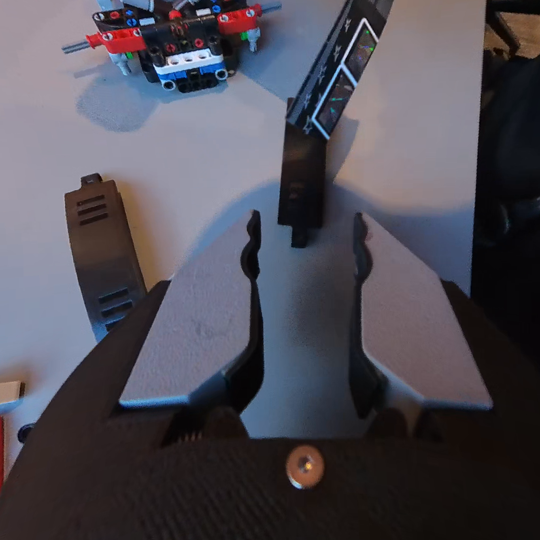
Q: Is it point (415,375) or point (65,318) that's closer to the camera? Answer in a sentence.
A: The nearer one is point (415,375).
Q: Find the depth of point (280,128). Tell me briefly.
A: Looks like 19.1cm.
Q: Distance from point (65,318) to point (522,257)? Tell me briefly.
A: About 25.0cm, straight-line.
Q: At what distance from the camera does point (429,454) appear? Tell me briefly.
A: 5.1cm.
Q: Work out how far point (196,338) is from the camera's viewpoint. Tell me briefly.
A: 8.0cm from the camera.
